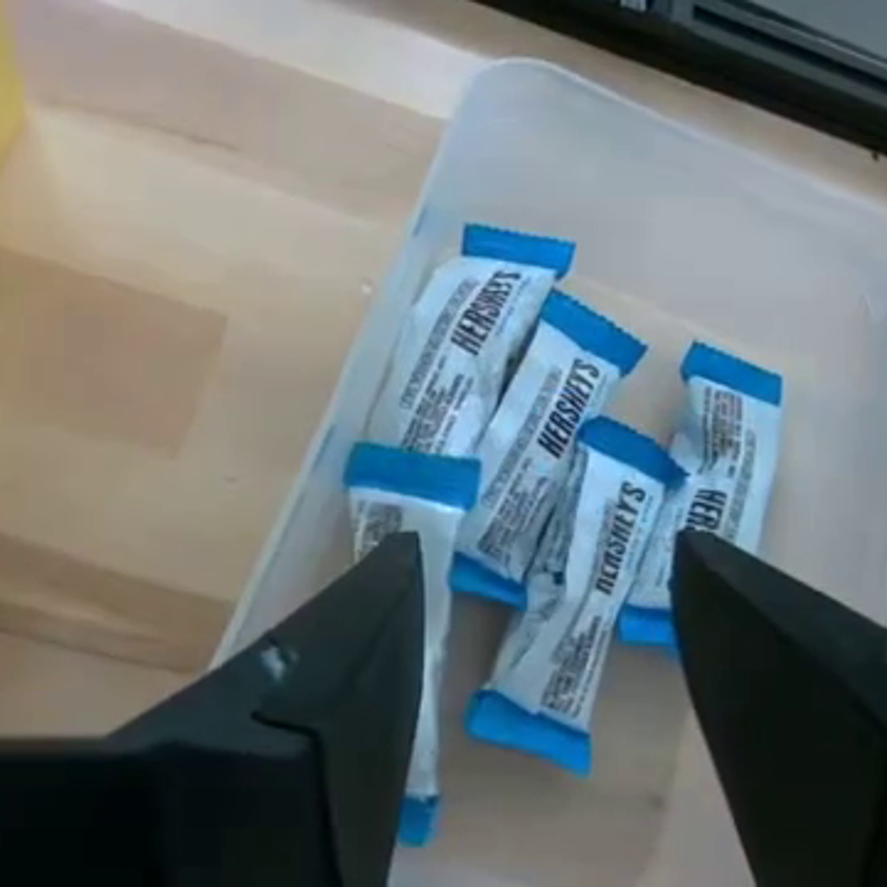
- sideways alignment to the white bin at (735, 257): right: 69 mm
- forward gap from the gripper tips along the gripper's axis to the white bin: 178 mm
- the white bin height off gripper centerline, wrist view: up: 19 mm
